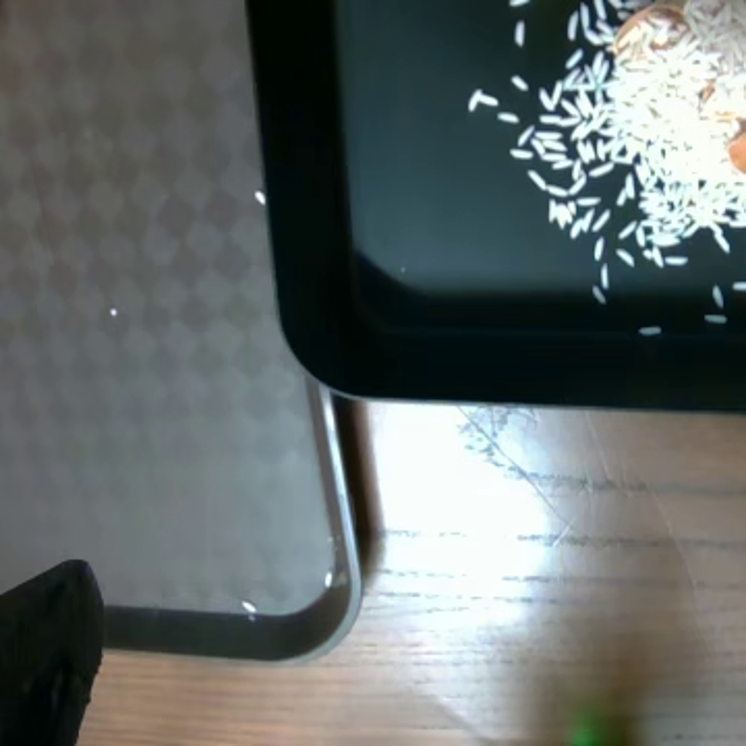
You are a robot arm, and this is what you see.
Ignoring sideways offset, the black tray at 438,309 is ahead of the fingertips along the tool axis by 14.0 cm.
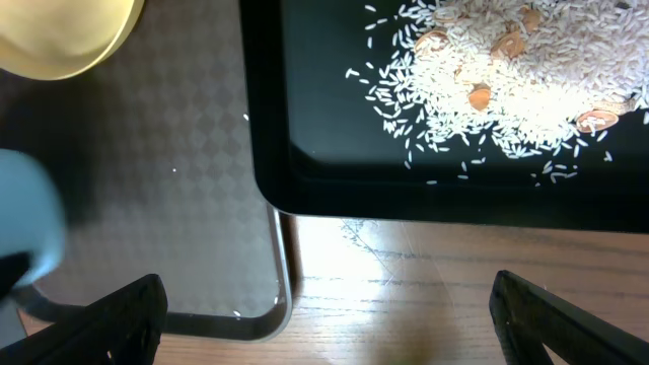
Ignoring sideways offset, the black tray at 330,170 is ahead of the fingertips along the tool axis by 13.9 cm.
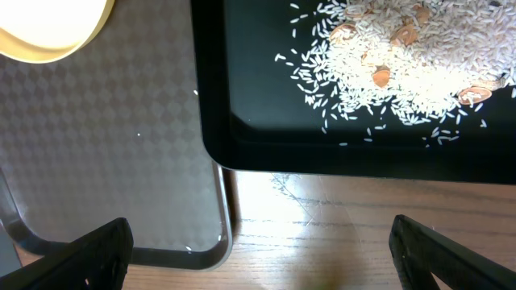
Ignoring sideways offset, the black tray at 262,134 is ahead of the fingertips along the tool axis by 14.0 cm.
